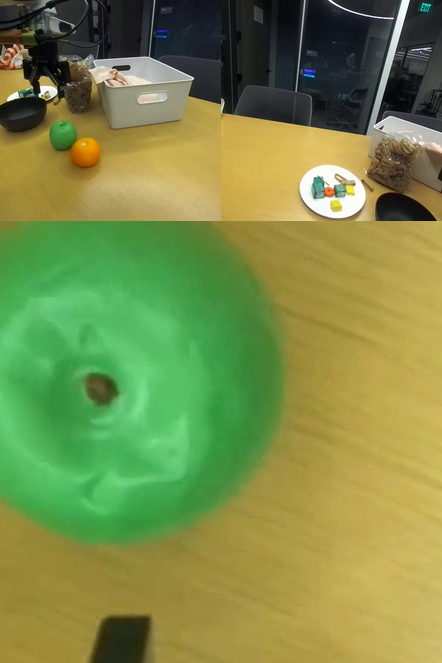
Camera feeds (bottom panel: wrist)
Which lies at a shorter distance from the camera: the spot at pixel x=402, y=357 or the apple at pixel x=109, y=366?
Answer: The apple at pixel x=109, y=366
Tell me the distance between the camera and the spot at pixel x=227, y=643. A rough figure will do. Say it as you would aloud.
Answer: Twelve inches
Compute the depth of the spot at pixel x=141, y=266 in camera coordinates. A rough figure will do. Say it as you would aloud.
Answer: Nine inches
